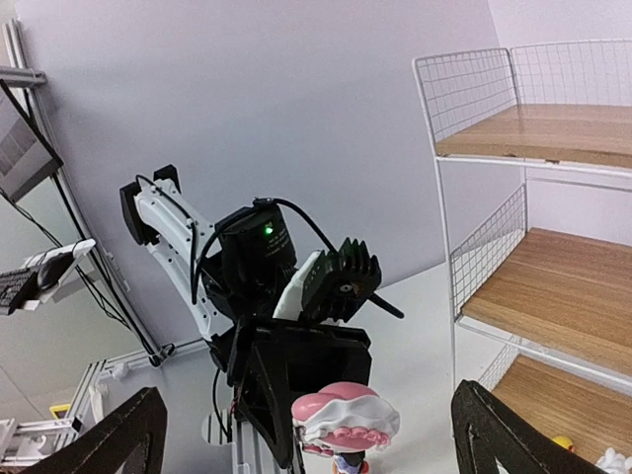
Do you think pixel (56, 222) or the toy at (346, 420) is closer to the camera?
The nearer one is the toy at (346, 420).
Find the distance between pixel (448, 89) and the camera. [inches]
About 26.9in from the camera.
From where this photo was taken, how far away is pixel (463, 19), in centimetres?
The camera is 62.4cm from pixel (463, 19).
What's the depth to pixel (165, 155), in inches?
Its depth is about 24.8in.
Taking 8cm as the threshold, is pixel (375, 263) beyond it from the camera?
yes
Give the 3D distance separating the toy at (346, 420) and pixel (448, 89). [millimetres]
About 753mm apart.
